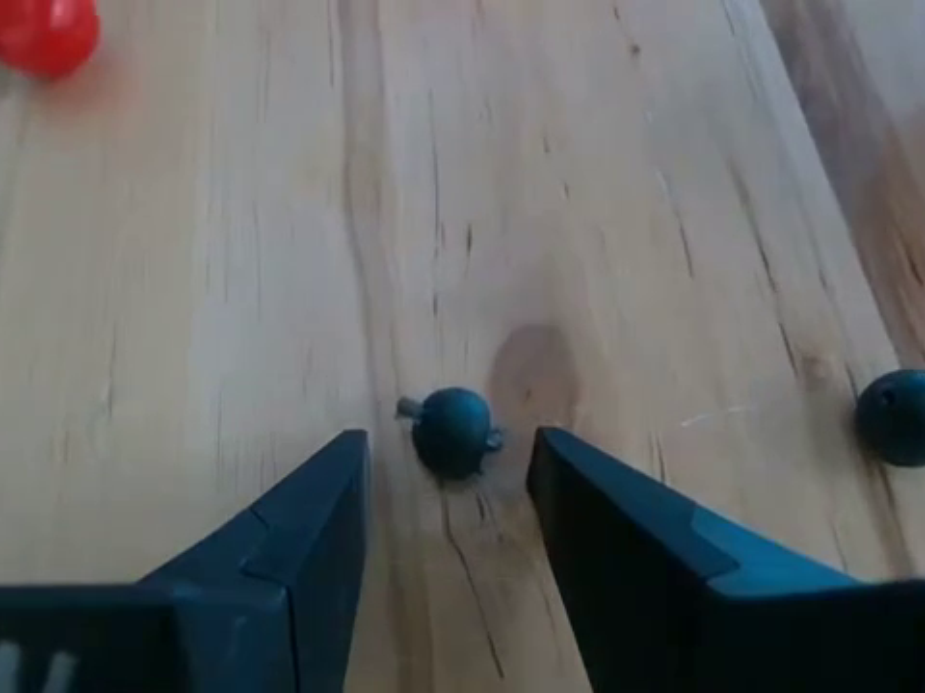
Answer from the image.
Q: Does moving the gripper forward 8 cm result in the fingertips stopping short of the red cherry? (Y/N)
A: N.
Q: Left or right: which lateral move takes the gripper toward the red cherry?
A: left
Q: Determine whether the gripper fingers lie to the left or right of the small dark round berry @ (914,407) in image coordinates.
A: left
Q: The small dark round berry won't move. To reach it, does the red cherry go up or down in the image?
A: down
